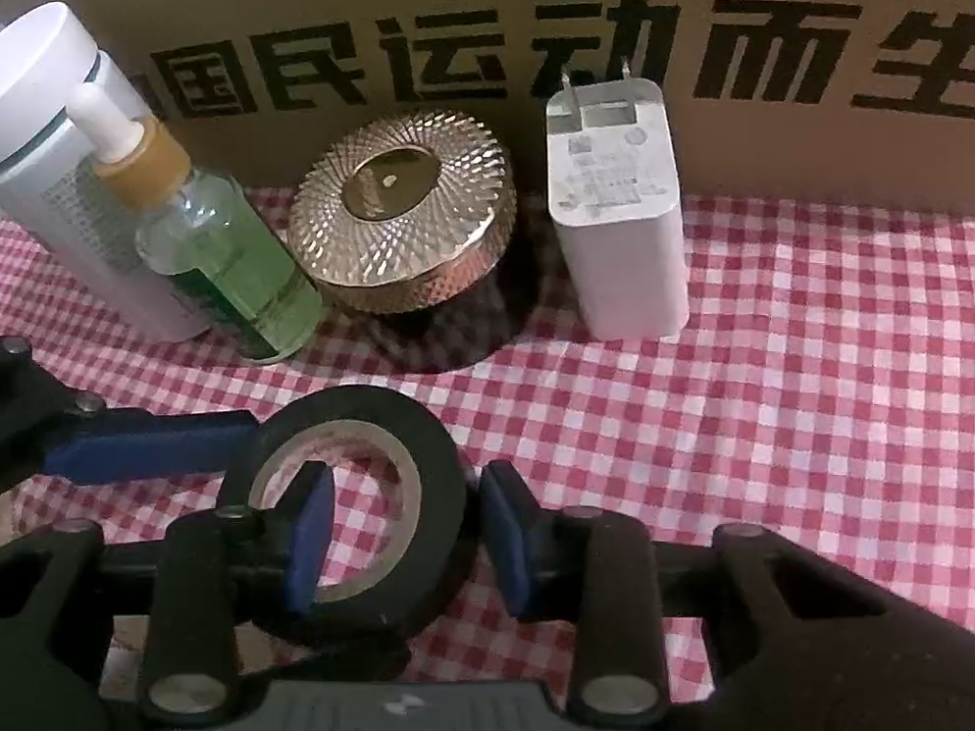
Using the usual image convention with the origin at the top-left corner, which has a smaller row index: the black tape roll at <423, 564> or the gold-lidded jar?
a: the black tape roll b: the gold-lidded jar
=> b
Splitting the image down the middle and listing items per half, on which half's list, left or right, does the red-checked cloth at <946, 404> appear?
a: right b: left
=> a
